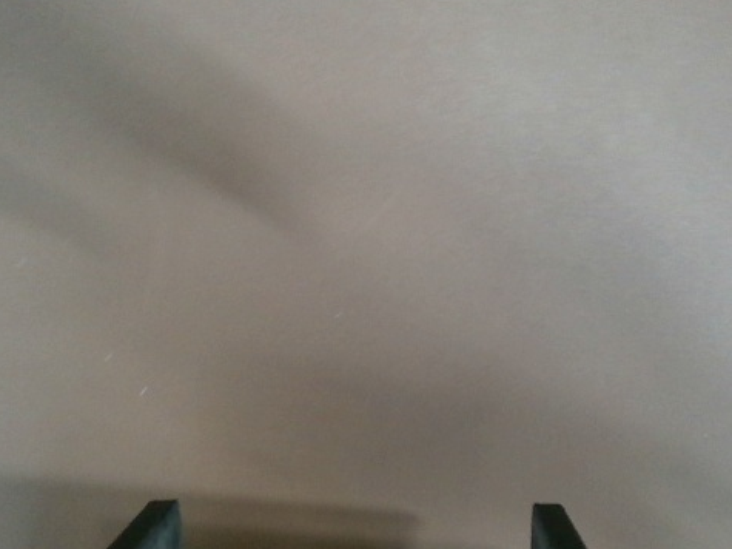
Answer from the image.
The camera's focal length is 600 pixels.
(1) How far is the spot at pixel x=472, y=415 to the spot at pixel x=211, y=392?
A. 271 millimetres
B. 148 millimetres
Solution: B
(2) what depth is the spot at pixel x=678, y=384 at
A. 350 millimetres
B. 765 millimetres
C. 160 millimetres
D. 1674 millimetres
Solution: A
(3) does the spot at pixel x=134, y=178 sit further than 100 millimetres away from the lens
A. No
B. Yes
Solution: B
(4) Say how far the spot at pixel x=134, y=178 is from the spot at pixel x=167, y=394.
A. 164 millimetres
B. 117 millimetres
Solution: B
